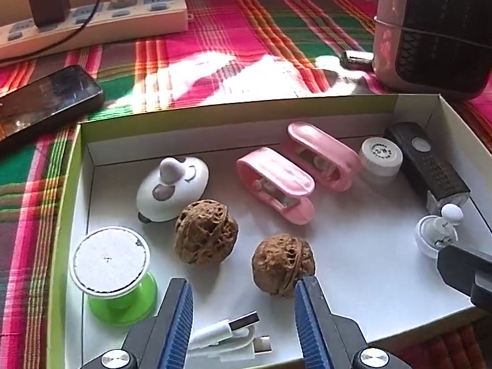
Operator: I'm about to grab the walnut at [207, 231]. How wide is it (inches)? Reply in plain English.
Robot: Probably around 1.1 in.
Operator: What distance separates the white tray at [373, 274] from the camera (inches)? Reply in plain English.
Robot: Approximately 6.9 in.
